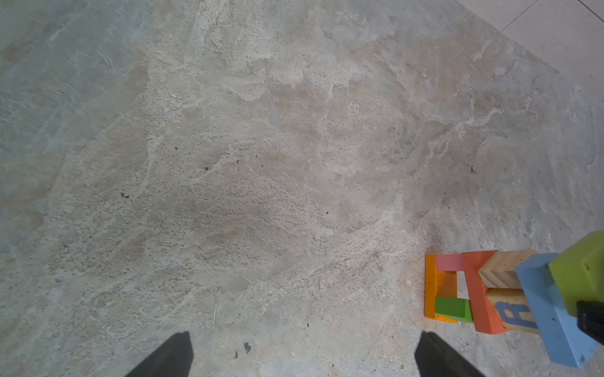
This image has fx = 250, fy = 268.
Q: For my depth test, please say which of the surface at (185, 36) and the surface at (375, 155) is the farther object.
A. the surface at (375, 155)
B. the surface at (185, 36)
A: A
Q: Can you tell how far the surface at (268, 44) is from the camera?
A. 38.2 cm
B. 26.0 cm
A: B
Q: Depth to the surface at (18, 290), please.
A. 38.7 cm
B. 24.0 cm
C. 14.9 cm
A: C
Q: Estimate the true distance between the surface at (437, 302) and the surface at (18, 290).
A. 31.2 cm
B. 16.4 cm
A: A
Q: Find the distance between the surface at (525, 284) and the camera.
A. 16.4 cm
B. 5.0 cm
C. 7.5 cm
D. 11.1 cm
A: A
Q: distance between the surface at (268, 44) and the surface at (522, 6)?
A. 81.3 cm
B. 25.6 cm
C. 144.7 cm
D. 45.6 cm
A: D
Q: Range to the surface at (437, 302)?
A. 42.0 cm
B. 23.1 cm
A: B
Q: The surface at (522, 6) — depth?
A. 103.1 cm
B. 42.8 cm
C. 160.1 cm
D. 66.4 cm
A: B
